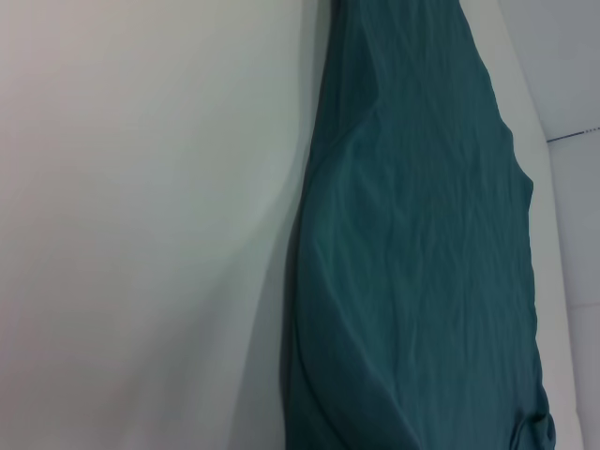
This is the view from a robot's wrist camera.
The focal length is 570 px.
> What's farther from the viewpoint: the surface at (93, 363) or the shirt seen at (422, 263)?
the shirt seen at (422, 263)
